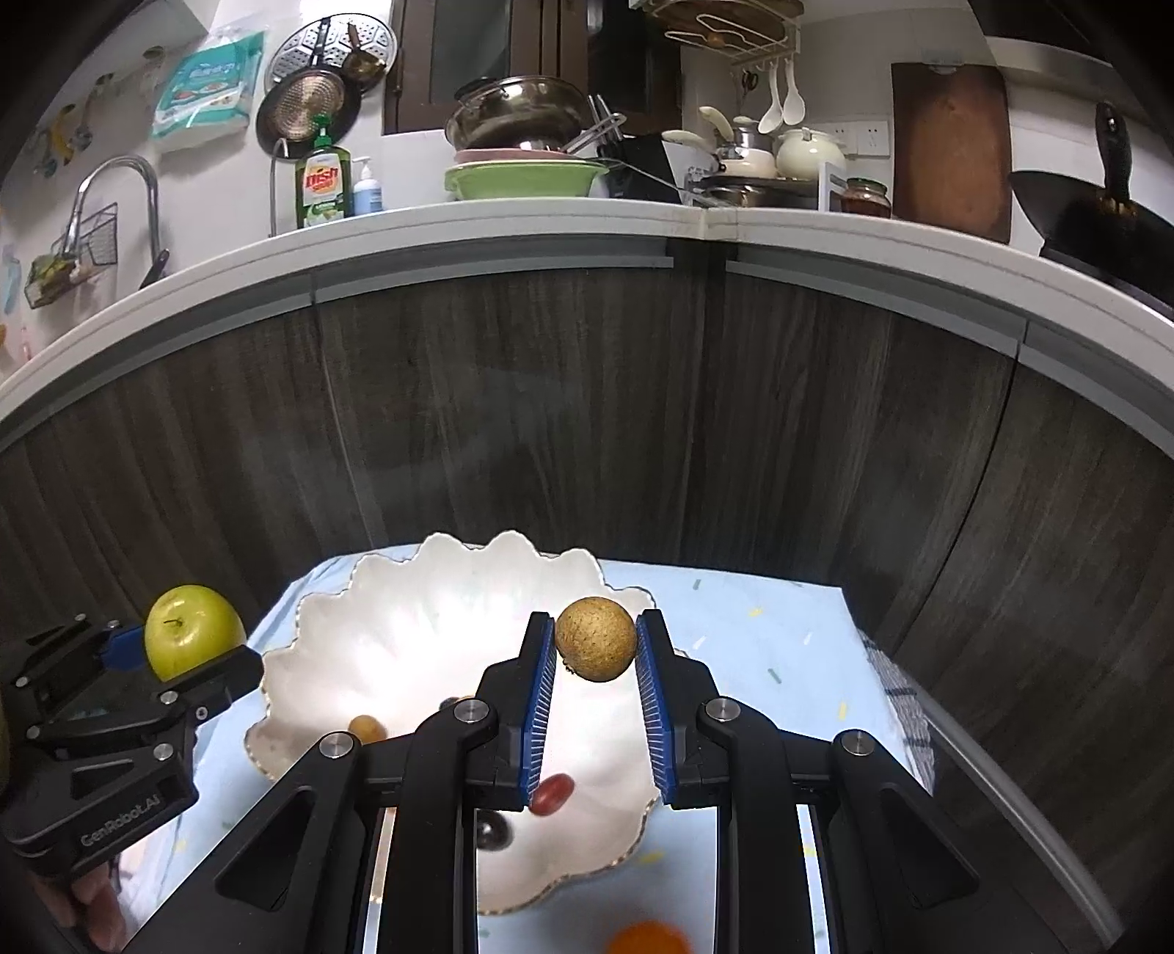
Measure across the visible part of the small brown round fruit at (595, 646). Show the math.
Actual size ~ 2.2 cm
Edges: (595, 596), (595, 682)
Size in pixels = 682 - 596 = 86 px
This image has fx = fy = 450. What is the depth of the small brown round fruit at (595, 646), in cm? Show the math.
Distance = focal length * actual size / size in pixels = 450 * 2.2 / 86 = 11.5 cm
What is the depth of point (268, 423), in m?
0.369
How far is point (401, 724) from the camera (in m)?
0.273
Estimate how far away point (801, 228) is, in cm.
32.3
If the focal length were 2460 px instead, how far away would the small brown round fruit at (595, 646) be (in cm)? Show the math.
Distance = focal length * actual size / size in pixels = 2460 * 2.2 / 86 = 62.9 cm
